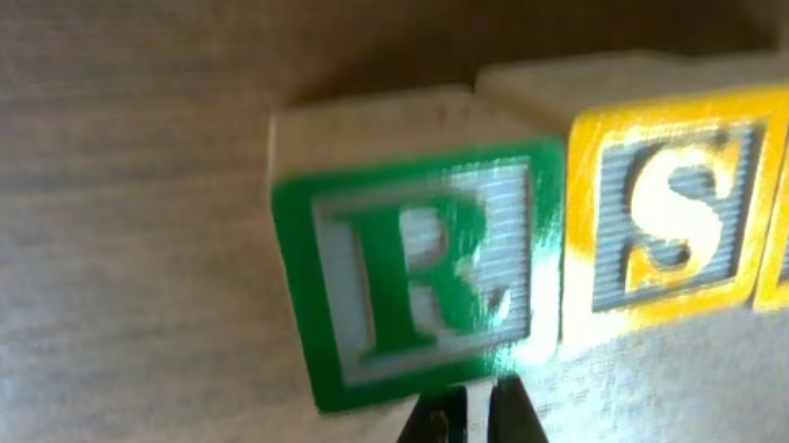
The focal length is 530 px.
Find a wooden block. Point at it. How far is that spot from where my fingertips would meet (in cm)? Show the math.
Where the fingertips would meet: pixel (452, 409), depth ≈ 9.5 cm
Wooden block: pixel (418, 177), depth ≈ 5.2 cm
Ahead = object depth - fingertip depth = 5.2 - 9.5 = -4.3 cm
Right of the fingertips ≈ -0.3 cm
Down from the fingertips ≈ -3.8 cm
Total distance = √(ahead² + right² + down²) = √((-4.3)² + (-0.3)² + (-3.8)²) = 5.7 cm
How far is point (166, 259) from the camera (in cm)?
7.9
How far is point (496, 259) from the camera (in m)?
0.06
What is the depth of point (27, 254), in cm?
7.3
